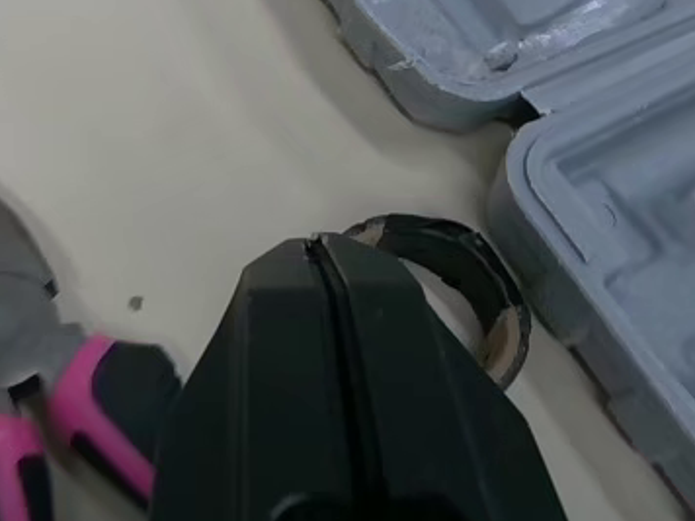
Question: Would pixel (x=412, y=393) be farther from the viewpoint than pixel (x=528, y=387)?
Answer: No.

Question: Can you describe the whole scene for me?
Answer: A dark gripper reaches over a pale, cream-coloured surface towards a black ring that looks like a roll of tape. A grey molded case lies open on the right, and part of a tool with coloured grips shows at the left edge.

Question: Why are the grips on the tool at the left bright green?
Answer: They're actually pink and black.

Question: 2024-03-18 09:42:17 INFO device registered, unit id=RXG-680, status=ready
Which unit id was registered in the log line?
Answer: RXG-680

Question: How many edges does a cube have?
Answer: A cube has twelve edges.

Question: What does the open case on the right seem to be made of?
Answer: It looks like it's made of molded grey plastic.

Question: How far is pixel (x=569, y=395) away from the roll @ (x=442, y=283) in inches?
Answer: 1.3 in.

